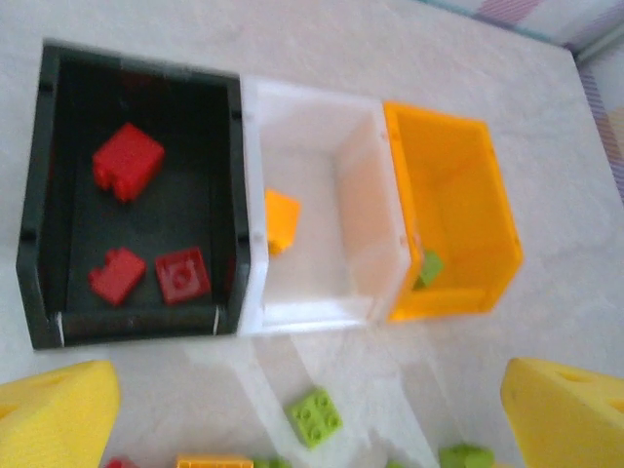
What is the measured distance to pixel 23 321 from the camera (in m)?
0.247

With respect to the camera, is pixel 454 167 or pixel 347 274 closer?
pixel 347 274

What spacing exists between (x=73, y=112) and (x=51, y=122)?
2.29 inches

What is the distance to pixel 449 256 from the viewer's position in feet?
1.298

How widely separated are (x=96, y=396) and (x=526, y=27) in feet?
2.526

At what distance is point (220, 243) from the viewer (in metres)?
0.274

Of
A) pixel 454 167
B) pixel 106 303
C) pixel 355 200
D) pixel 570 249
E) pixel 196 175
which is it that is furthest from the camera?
pixel 570 249

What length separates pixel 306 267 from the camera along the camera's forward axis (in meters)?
0.334

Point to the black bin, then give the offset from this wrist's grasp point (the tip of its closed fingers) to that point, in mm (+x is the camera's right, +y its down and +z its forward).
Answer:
(195, 146), offset (-95, -110, 232)

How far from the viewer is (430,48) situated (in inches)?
19.64

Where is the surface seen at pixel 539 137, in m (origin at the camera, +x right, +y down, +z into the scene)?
(0.328, -0.137, 0.534)

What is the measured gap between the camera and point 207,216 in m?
0.311

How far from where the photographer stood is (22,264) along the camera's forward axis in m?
0.190

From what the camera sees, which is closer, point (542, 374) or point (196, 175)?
point (542, 374)

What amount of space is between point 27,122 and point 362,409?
1.133ft

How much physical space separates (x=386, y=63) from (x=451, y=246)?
0.759ft

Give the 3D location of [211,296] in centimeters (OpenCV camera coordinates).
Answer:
(-7.1, 4.6, 28.4)

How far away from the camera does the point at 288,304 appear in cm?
27.1
